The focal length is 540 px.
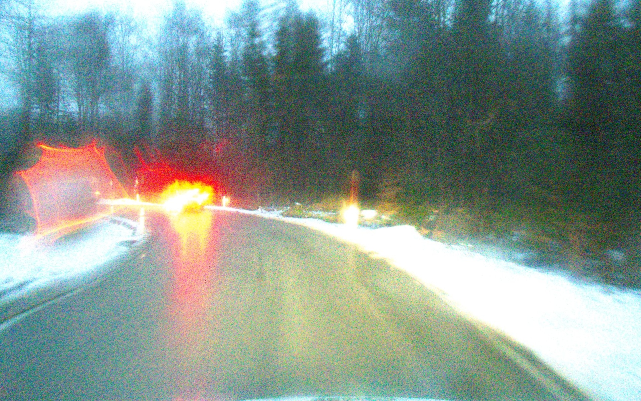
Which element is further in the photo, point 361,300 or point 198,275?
point 198,275

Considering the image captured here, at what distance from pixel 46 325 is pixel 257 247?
8645mm

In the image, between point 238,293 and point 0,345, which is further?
point 238,293

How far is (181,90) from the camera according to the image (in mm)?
58389

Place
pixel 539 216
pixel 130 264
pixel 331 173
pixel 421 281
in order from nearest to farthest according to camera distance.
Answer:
pixel 421 281 < pixel 130 264 < pixel 539 216 < pixel 331 173

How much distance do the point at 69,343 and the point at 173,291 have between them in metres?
2.79

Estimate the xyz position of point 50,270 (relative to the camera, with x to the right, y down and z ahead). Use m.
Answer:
(-5.90, 1.50, 11.57)

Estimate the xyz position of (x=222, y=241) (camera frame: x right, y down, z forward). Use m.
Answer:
(-3.18, 1.30, 16.61)

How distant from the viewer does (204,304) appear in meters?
7.51

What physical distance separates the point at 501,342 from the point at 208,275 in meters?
6.00

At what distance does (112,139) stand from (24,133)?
1805 inches

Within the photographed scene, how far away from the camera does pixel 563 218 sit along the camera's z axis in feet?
59.9

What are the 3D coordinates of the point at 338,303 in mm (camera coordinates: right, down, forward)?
(172, 1398, 7468)

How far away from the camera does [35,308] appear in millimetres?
7522

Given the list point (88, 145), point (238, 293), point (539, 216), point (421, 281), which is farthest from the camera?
point (88, 145)

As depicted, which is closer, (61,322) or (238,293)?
(61,322)

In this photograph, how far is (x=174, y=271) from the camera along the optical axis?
10601mm

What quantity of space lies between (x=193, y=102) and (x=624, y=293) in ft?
176

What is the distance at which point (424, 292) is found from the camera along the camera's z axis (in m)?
8.41

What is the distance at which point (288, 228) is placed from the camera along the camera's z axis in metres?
21.0

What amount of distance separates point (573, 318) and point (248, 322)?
15.7 feet

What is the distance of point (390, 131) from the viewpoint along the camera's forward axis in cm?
2926

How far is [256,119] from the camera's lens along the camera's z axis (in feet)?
152
